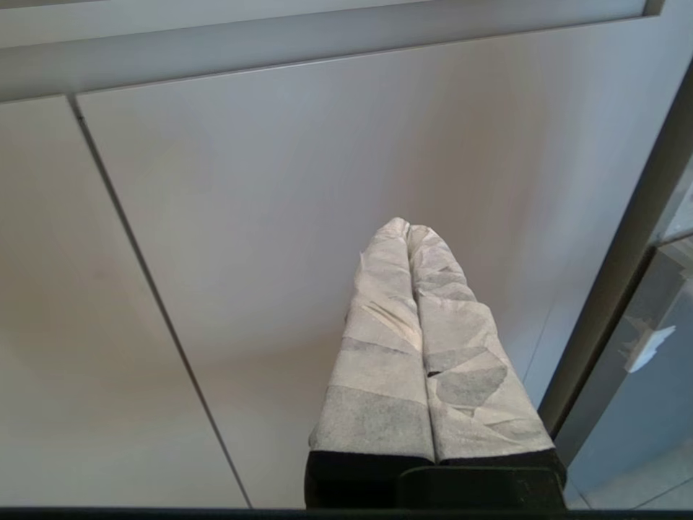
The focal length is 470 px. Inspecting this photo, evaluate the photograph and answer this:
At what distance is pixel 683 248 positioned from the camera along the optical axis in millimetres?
559

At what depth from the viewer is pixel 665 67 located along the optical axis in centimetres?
40.9

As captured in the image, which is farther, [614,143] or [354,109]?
[614,143]

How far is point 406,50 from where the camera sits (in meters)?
0.31

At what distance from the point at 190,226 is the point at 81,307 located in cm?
9.9

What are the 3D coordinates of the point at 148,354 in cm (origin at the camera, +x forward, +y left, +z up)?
(39.8, 16.6, -7.9)

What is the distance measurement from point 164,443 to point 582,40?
523mm

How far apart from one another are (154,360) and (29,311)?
103 millimetres

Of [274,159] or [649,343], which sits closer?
[274,159]

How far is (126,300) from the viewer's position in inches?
13.99

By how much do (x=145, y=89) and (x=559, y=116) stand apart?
323 mm

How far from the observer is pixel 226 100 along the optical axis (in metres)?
0.29

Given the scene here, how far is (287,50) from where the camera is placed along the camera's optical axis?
0.937 feet

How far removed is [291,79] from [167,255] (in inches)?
5.97

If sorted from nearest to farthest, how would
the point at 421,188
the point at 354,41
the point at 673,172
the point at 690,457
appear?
the point at 354,41 → the point at 421,188 → the point at 673,172 → the point at 690,457

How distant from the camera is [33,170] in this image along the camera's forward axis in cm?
27.5

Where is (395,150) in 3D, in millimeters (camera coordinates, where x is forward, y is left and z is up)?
(359, -36, 83)

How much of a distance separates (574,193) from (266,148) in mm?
331

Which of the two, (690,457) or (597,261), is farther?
(690,457)

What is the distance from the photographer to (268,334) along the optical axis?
436 mm

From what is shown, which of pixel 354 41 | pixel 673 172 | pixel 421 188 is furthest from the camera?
pixel 673 172

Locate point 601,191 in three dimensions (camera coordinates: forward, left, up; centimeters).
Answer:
(50.0, -27.2, 7.4)

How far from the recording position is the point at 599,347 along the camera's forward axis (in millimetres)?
703
